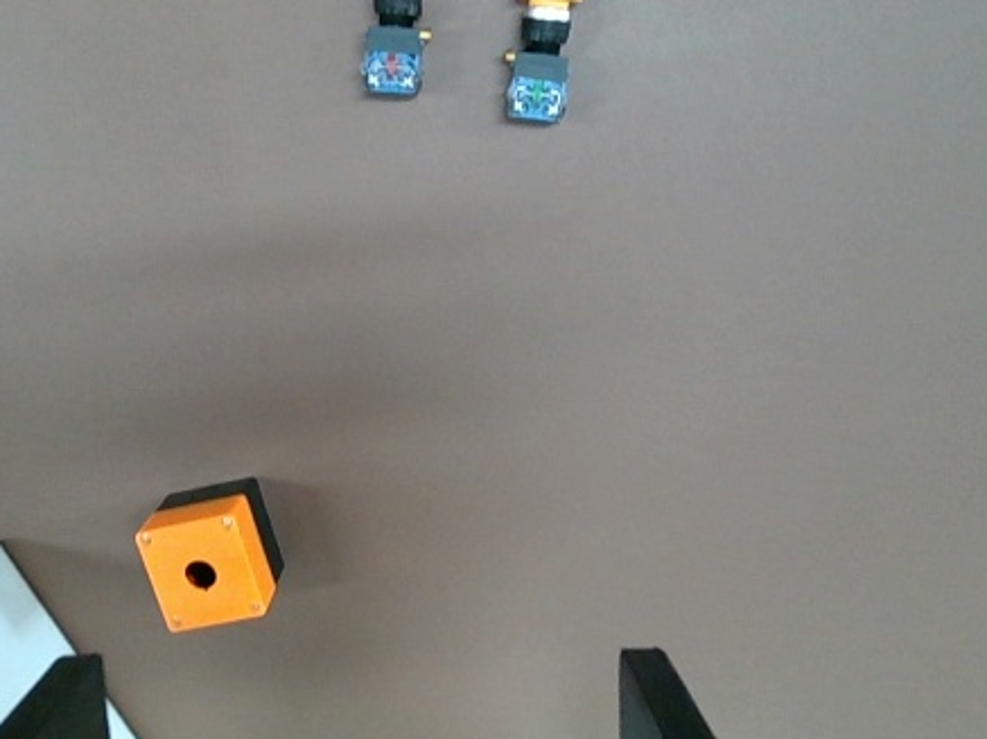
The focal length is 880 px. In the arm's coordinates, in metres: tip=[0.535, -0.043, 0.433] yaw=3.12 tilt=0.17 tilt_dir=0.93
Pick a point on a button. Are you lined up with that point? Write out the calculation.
Button: at (400, 23)
Spot straight below the gripper: (462, 273)
Error right in the image ≈ -0.036 m
Error up in the image ≈ 0.157 m
Image right, in the arm's axes = (cos(yaw), sin(yaw)) = (cos(3.12), sin(3.12)) = (-1.000, 0.022)
Image up, in the arm's axes = (-sin(yaw), cos(yaw)) = (-0.022, -1.000)
Move = error right × image right + error up × image up = -0.036 × (-1.000, 0.022) + 0.157 × (-0.022, -1.000) = (0.033, -0.158) m
Target = tip + move = (0.535, -0.043) + (0.033, -0.158) = (0.568, -0.201) m
Distance to move = √(0.033² + (-0.158)²) = 0.161 m
Lined up (within 0.02 m)? 0.161 ≥ 0.02, so no
